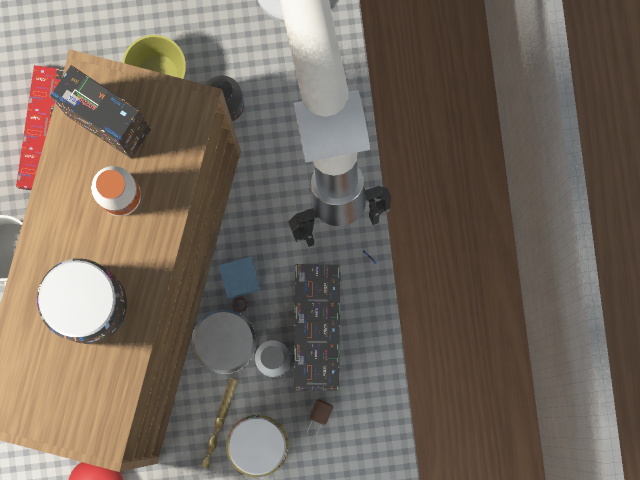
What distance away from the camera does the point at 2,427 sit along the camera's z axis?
118.13 inches

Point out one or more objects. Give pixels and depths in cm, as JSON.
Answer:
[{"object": "box", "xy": [317, 327], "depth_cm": 346.8}, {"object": "plug", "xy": [320, 413], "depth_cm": 365.6}]

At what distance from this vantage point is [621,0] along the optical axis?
4642mm

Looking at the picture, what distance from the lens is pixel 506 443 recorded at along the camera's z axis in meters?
4.593

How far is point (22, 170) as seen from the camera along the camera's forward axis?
366.9 cm

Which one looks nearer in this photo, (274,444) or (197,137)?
(197,137)

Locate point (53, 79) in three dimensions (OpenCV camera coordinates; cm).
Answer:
(-35.4, -21.3, 367.7)

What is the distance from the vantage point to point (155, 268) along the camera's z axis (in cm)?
301.2

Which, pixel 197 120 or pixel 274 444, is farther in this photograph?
pixel 274 444

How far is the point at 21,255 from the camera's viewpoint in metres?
3.013

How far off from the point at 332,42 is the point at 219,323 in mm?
515

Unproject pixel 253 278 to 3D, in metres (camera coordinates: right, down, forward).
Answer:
(-0.088, 0.051, 3.651)

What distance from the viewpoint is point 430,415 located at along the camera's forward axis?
459.6 centimetres

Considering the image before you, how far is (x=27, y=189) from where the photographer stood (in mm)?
3694

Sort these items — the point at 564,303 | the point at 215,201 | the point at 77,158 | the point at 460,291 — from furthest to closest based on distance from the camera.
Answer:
the point at 460,291, the point at 564,303, the point at 215,201, the point at 77,158

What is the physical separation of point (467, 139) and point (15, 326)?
68.45 inches

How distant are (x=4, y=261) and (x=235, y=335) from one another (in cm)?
32.6

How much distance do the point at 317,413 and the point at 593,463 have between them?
15.00 inches
